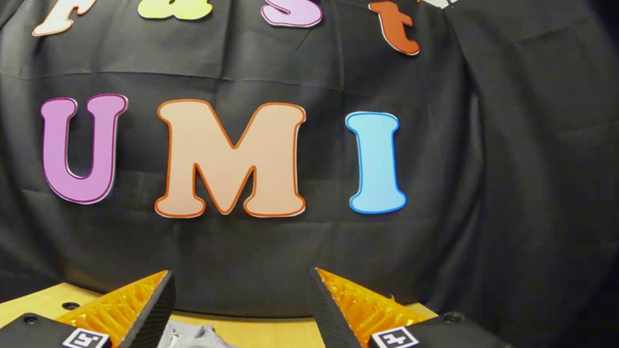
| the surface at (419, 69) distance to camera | 83.2 centimeters. |
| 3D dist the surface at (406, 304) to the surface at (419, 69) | 86.5 centimeters. |
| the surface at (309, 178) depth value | 67.6 centimeters. |
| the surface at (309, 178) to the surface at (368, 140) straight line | 21.0 centimeters. |
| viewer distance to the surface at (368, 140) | 72.6 centimeters. |
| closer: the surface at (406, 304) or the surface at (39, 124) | The surface at (39, 124). |
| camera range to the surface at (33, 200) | 41.2 centimeters. |
